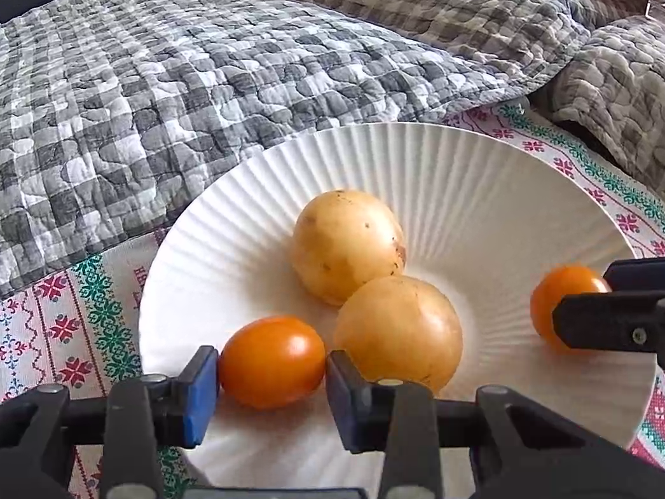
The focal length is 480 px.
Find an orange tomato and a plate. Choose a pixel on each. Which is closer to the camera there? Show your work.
Orange tomato: pixel (272, 362), depth ≈ 14.1 cm
Plate: pixel (477, 171), depth ≈ 22.6 cm
Comparison: 14.1 < 22.6
Closer: orange tomato
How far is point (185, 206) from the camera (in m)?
0.258
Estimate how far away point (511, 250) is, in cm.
20.6
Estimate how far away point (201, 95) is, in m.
0.270
